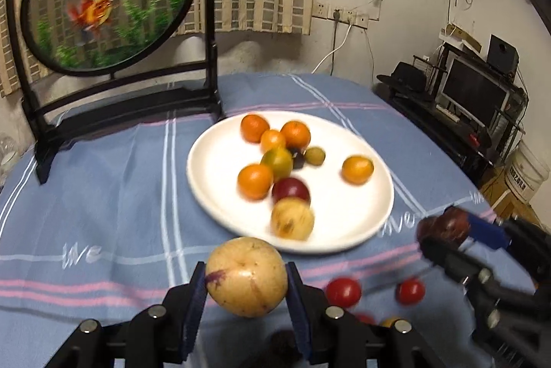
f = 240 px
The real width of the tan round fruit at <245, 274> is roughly 0.038 metres.
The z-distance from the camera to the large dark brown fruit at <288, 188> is 0.222 metres.
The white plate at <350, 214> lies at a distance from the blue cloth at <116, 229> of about 0.268 metres.
